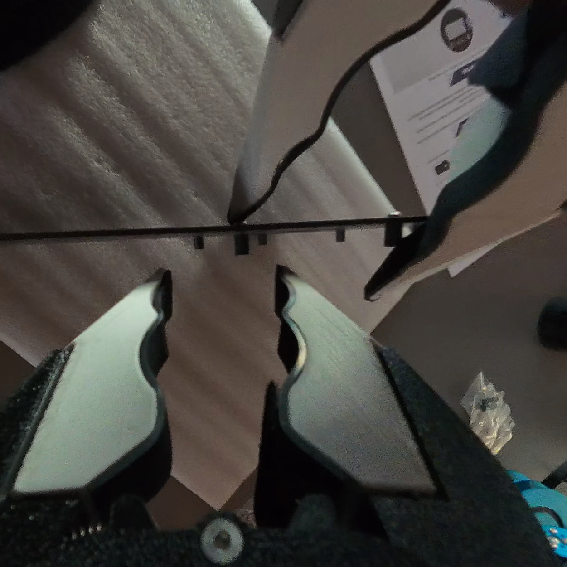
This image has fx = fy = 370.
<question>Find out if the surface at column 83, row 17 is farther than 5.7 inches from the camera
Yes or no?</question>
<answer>Yes</answer>
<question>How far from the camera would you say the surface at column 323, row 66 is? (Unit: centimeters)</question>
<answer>Roughly 9.9 centimeters</answer>
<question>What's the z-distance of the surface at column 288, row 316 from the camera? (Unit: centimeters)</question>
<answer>Roughly 10.6 centimeters</answer>
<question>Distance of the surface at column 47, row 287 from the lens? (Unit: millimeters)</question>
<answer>Roughly 215 millimeters</answer>
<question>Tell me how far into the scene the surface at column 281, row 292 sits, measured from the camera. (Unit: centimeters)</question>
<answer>Roughly 12.7 centimeters</answer>
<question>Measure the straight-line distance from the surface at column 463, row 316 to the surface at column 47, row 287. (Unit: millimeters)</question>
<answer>Roughly 361 millimeters</answer>
